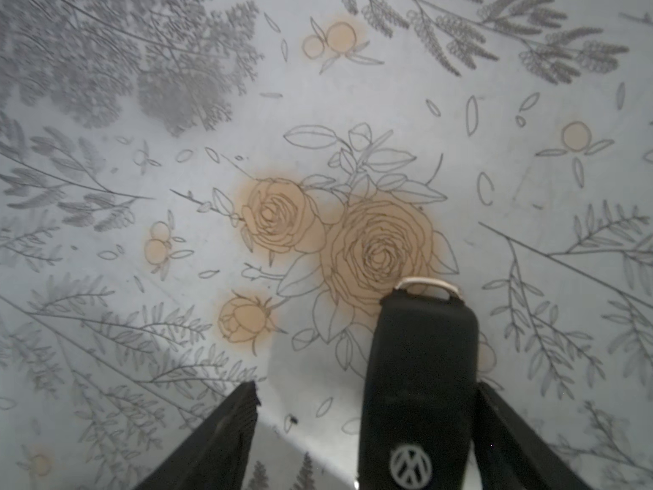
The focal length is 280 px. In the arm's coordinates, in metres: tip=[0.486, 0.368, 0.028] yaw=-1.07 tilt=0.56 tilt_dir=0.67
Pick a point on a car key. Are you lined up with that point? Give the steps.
Car key: at (420, 377)
Going straight down, the gripper lands at: (363, 398)
Gap right in the image ≈ 0.017 m
Gap up in the image ≈ 0.013 m
Image right, in the arm's axes = (cos(yaw), sin(yaw)) = (cos(-1.07), sin(-1.07)) = (0.480, -0.877)
Image up, in the arm's axes = (-sin(yaw), cos(yaw)) = (0.877, 0.480)
Move = gap right * image right + gap up * image up = 0.017 * (0.480, -0.877) + 0.013 * (0.877, 0.480) = (0.020, -0.009) m
New position = tip + move = (0.486, 0.368) + (0.020, -0.009) = (0.506, 0.359) m
Length of the move = sqrt(0.020^2 + (-0.009)^2) = 0.022 m
Lined up (within 0.02 m)? 0.022 >= 0.02, so no
